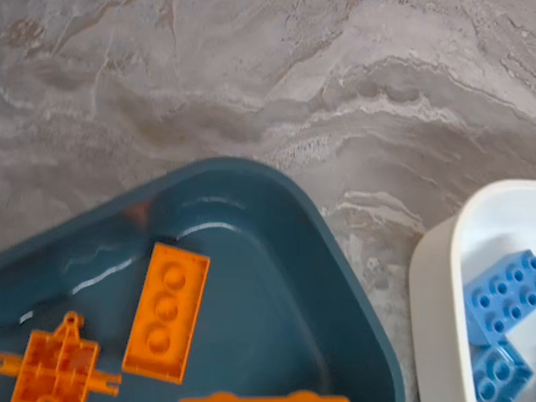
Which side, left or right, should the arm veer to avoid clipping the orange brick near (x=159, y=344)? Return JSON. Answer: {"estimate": "right"}
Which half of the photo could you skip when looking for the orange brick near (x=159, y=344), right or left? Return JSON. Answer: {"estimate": "right"}
